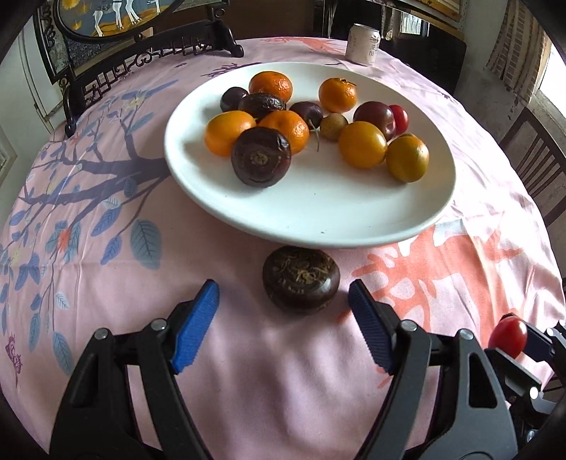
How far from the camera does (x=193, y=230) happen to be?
0.140 metres

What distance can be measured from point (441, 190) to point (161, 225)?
208 mm

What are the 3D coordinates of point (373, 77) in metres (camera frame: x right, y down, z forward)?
(0.145, -0.238, 0.271)

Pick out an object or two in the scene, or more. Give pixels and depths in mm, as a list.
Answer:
- white plate (318, 219): 137 mm

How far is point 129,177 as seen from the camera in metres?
0.163

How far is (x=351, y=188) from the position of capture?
155 mm

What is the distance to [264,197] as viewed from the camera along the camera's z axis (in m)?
0.144

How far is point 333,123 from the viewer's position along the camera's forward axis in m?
0.164

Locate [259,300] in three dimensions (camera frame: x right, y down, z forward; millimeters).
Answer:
(-13, 43, 119)

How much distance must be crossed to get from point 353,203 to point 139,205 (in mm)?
166

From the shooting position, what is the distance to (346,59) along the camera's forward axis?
34.7 centimetres

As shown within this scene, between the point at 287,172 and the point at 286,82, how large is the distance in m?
0.106

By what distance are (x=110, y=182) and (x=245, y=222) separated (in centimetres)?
16.9

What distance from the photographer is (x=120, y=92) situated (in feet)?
0.910

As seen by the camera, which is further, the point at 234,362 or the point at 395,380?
the point at 234,362

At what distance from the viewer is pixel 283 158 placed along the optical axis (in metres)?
0.132

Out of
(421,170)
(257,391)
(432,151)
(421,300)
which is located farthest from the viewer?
(432,151)

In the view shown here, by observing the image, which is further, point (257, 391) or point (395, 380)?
point (257, 391)
